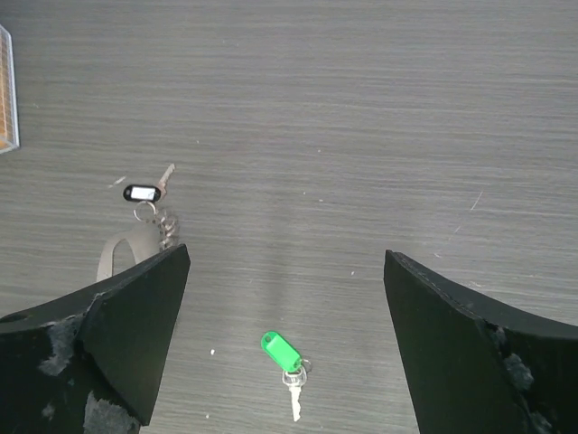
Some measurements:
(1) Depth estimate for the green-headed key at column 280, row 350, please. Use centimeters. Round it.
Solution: 37
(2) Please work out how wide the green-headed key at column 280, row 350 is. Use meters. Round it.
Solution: 0.02
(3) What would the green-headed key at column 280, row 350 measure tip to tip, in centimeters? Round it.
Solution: 5
